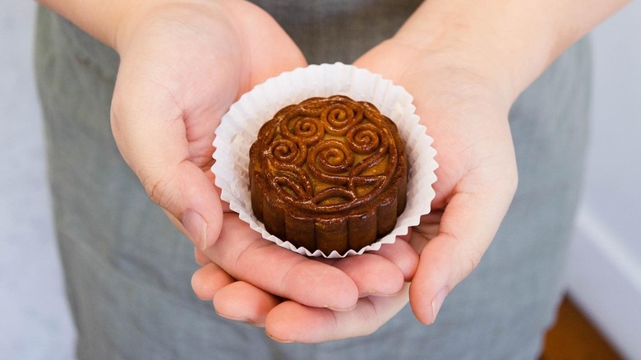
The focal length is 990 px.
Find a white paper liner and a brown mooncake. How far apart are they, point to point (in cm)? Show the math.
White paper liner: at (298, 92), depth ~ 34.9 cm
Brown mooncake: at (328, 174), depth ~ 32.0 cm
Gap in the image plane ~ 3.1 cm
Depth gap = 34.9 - 32.0 = 2.9 cm
Distance = sqrt(gap in the image plane**2 + depth gap**2) = sqrt(3.1**2 + 2.9**2) = 4.2 cm
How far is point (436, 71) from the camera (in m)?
0.341
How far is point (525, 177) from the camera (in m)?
0.391
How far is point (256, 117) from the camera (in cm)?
34.6
